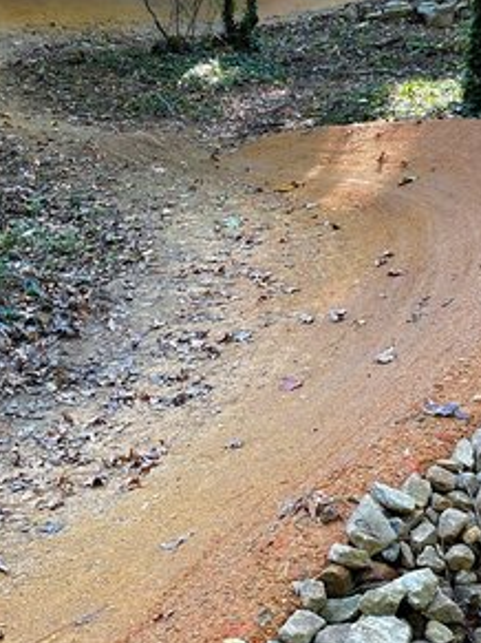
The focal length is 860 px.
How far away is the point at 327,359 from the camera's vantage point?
18.5 feet

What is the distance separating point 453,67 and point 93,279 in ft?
27.3

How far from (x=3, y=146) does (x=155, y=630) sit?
8075 mm

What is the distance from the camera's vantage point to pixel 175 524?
4175 millimetres

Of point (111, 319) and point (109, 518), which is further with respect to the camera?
point (111, 319)

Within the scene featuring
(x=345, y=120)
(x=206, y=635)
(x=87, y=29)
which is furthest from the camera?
(x=87, y=29)

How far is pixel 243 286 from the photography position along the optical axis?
7210mm

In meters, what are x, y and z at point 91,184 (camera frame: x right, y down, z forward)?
(-1.67, -1.53, 9.61)

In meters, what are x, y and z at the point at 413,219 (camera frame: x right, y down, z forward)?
(1.51, -0.89, 7.67)

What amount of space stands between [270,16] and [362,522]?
60.2 ft

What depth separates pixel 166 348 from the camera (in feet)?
20.7

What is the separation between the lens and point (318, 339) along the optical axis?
597cm

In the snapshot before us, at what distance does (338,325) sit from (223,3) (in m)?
11.4

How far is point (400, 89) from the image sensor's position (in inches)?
480

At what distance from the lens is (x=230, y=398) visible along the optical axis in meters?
5.42

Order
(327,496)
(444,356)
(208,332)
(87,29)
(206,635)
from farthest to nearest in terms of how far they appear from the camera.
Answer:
(87,29) → (208,332) → (444,356) → (327,496) → (206,635)

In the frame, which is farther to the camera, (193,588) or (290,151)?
(290,151)

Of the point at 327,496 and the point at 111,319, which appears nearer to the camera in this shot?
the point at 327,496

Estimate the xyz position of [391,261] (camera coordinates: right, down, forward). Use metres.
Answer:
(1.20, -0.48, 6.98)

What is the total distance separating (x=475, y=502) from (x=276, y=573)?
0.91 m

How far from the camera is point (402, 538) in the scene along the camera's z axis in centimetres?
355

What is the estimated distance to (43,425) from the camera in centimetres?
538

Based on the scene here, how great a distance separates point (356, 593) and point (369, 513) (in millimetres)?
343
